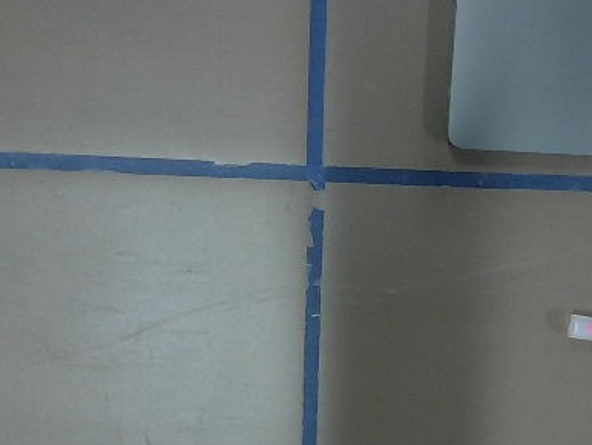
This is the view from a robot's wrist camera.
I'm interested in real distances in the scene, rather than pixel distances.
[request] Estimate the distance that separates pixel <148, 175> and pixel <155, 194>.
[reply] 1.2 centimetres
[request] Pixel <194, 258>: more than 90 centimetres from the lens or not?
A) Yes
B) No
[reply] B
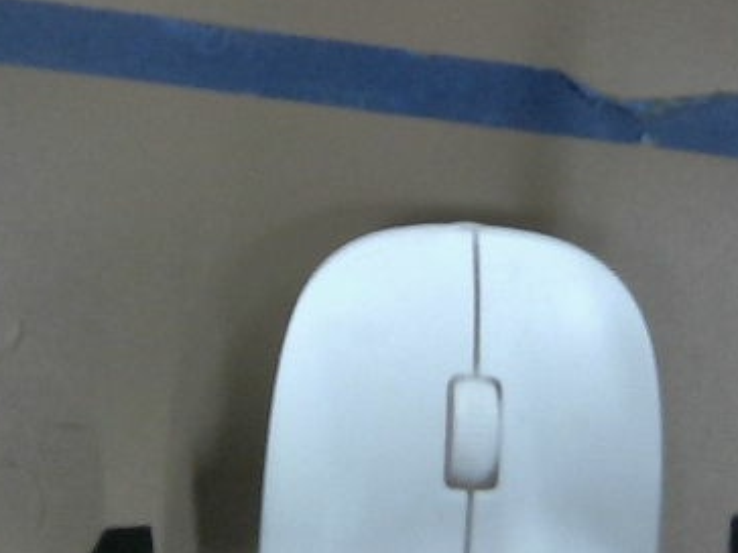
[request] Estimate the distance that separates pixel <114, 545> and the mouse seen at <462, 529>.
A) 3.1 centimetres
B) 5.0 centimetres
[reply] B
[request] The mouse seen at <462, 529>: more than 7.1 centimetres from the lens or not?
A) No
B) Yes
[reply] B
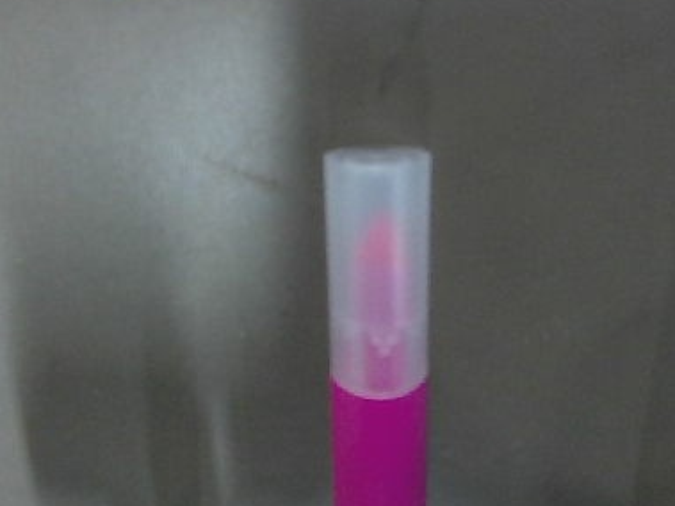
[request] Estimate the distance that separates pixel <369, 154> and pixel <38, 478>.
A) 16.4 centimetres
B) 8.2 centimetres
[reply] B
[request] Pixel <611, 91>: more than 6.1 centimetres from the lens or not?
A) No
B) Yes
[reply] B
